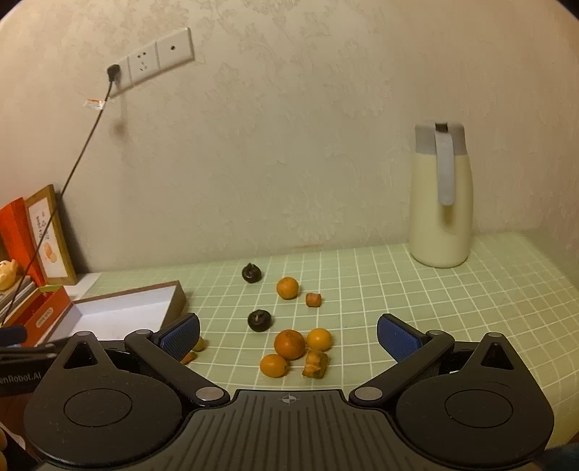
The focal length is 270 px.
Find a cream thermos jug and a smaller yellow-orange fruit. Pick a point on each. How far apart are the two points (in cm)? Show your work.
Cream thermos jug: at (441, 193), depth ≈ 36.7 cm
Smaller yellow-orange fruit: at (272, 365), depth ≈ 32.6 cm
Difference in the image plane ≈ 34.9 cm
Depth difference = 36.7 − 32.6 = 4.1 cm
Distance = √(difference in the image plane² + depth difference²) = √(34.9² + 4.1²) = 35.1 cm
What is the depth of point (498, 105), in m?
0.411
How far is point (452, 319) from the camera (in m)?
0.354
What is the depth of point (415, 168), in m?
0.441
